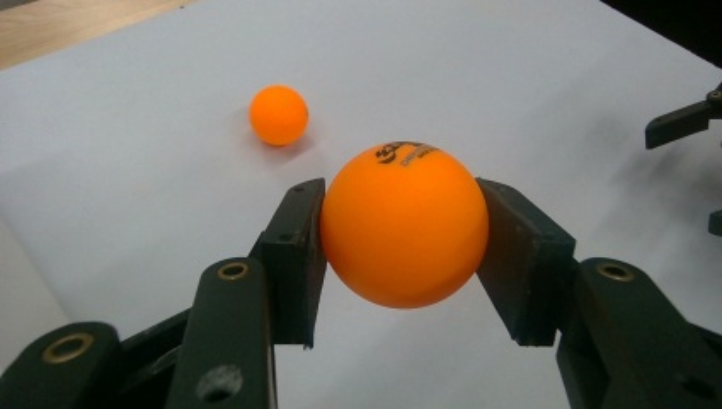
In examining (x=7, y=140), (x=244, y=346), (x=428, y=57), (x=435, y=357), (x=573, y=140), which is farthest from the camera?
(x=428, y=57)

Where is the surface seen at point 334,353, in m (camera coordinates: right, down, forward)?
(-0.015, 0.082, 0.203)

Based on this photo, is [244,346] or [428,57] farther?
[428,57]

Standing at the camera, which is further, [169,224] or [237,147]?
[237,147]

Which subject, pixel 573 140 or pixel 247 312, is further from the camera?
pixel 573 140

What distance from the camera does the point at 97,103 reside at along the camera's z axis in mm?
267

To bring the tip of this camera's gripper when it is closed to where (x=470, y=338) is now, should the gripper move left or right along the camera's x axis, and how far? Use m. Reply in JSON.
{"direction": "right", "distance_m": 0.055}

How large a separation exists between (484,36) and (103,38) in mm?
342

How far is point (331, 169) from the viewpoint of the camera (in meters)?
0.265

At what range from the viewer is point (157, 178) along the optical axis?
0.243 metres

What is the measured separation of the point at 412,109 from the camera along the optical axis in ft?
1.000

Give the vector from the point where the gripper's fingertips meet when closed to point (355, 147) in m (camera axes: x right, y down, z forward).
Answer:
(-0.014, -0.045, 0.166)

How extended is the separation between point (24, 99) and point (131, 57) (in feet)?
0.254

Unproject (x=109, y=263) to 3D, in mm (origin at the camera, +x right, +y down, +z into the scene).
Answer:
(-145, 34, 212)

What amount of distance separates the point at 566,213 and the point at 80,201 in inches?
12.97

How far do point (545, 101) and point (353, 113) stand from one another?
0.587 ft

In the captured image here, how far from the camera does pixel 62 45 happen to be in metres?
0.318

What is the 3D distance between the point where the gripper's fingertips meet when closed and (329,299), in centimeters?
12.2

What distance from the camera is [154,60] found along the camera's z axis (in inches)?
11.57

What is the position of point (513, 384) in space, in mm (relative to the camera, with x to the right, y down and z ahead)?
(86, 101, 207)

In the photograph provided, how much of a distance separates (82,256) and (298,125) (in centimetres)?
15.0

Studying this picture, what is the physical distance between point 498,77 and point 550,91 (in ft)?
0.167

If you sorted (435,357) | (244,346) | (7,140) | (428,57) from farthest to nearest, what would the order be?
(428,57) → (7,140) → (435,357) → (244,346)

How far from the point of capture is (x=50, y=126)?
252mm

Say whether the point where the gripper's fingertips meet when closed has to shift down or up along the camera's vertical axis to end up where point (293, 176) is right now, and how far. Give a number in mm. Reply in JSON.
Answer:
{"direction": "up", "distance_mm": 22}

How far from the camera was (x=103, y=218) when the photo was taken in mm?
224

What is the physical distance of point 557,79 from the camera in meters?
0.350
